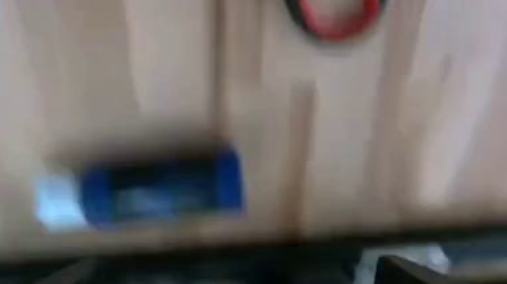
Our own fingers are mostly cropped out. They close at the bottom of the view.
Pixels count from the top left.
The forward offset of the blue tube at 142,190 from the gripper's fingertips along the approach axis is 0.096 m.
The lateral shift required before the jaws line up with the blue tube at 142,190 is 0.042 m to the left.
